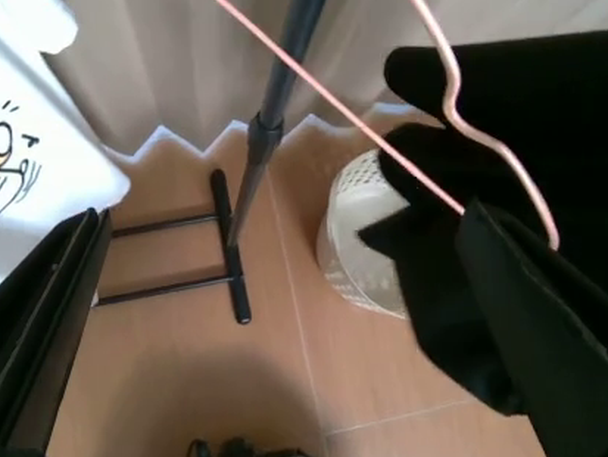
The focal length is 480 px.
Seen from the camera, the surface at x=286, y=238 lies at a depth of 128.4 cm.
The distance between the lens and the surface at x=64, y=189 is 64.0 cm.
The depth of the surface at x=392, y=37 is 93.6 cm.
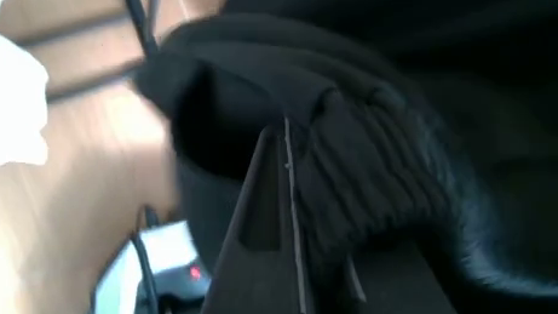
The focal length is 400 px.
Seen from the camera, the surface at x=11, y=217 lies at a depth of 100.7 cm.
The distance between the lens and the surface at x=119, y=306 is 79.4 cm.
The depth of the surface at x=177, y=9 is 120.5 cm.
